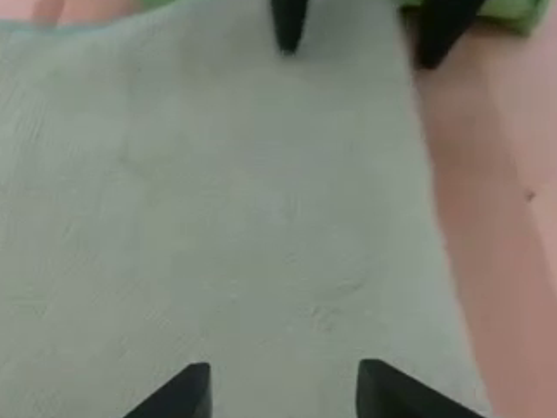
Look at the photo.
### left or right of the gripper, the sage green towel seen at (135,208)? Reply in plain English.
To bring the tool in line with the sage green towel seen at (135,208), nudge it left.

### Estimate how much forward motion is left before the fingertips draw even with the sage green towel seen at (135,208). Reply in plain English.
The fingertips would draw even with the sage green towel seen at (135,208) after a forward move of 4 inches.

